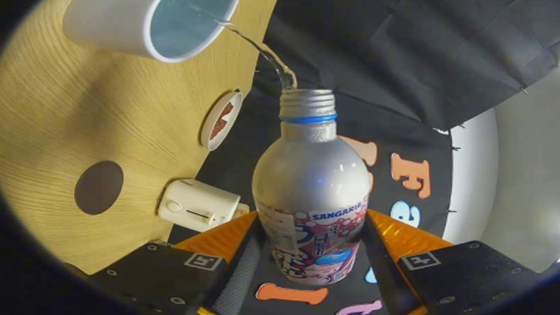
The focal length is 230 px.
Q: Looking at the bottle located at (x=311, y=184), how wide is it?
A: ~60 millimetres.
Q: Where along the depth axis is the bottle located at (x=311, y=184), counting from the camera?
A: ~97 millimetres.
